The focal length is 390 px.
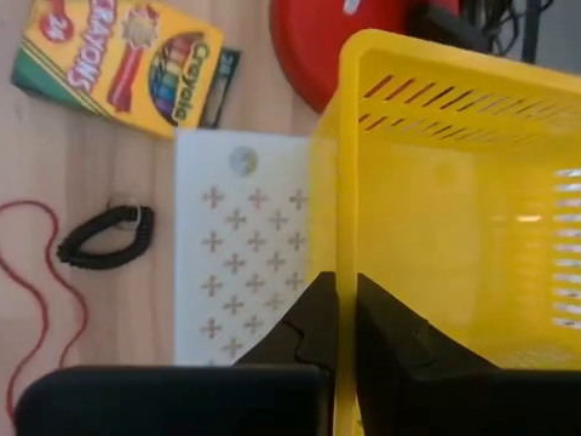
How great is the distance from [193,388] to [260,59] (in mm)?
272

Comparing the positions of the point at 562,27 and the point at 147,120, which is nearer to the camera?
the point at 147,120

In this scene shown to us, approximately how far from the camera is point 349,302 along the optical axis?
0.091 meters

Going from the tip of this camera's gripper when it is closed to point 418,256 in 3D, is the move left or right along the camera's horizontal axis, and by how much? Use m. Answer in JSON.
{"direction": "right", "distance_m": 0.040}

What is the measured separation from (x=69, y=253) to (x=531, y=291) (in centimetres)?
26.0

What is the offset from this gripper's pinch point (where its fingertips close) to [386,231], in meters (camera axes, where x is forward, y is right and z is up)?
(0.059, 0.025, 0.013)

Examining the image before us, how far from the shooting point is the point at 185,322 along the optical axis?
14.3 centimetres

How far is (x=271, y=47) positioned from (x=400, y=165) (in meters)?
0.157

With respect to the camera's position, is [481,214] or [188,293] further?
[481,214]

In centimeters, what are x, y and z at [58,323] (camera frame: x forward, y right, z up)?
(25.5, -14.6, -6.7)

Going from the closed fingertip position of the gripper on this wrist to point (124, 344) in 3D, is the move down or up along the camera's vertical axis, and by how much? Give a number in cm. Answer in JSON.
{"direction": "down", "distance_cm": 6.6}

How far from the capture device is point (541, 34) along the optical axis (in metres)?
1.394

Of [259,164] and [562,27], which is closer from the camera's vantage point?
[259,164]

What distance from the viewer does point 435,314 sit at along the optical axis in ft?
0.572

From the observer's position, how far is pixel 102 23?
22.1cm

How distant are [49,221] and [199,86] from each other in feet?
0.404

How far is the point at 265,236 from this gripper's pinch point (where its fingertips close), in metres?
0.049

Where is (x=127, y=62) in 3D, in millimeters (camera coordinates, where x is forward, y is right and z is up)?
(227, -92, 88)

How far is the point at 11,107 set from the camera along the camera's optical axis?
9.28 inches

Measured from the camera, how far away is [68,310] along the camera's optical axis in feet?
0.838

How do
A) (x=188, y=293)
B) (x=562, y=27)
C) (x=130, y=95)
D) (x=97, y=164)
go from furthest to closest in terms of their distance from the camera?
(x=562, y=27) > (x=97, y=164) > (x=130, y=95) > (x=188, y=293)

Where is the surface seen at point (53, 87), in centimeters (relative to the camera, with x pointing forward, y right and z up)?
(21.7, -12.7, 7.0)

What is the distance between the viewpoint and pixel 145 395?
0.036 m

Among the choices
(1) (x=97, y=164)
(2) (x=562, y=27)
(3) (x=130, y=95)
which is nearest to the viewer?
(3) (x=130, y=95)

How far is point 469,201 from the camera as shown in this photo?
17.9 centimetres

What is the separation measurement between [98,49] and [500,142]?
8.40 inches

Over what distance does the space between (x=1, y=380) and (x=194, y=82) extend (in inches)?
8.53
